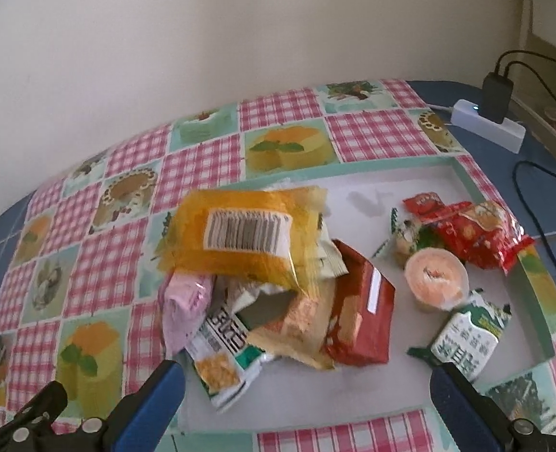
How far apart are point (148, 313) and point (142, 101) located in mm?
411

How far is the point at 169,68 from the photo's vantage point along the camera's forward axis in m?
0.447

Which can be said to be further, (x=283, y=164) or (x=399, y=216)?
(x=283, y=164)

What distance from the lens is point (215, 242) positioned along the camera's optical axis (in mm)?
165

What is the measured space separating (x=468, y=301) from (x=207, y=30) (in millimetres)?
517

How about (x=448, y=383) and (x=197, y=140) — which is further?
(x=197, y=140)

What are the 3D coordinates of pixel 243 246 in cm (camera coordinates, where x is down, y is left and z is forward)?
(1.1, 1.9, 15.9)

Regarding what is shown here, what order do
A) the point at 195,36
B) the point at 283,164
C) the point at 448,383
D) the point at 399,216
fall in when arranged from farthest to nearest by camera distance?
the point at 195,36, the point at 283,164, the point at 399,216, the point at 448,383

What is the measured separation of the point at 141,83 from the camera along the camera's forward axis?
1.501ft

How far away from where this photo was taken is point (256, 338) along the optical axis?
18.6 centimetres

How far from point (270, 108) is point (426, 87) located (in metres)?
0.281

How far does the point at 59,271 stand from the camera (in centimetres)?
33.4

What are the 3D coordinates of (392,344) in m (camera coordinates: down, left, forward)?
(0.084, -0.084, 0.192)

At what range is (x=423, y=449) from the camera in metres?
0.136

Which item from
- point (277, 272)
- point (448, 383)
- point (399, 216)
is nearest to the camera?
point (448, 383)

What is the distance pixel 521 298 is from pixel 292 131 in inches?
13.32

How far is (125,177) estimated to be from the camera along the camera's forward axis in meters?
0.424

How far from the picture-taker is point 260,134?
15.97 inches

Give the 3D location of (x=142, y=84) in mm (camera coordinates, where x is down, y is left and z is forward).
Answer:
(-266, 247, 459)

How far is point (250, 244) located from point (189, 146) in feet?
1.063

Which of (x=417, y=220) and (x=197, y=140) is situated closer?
(x=417, y=220)

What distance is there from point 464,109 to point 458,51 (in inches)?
8.01

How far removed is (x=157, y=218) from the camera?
343 mm
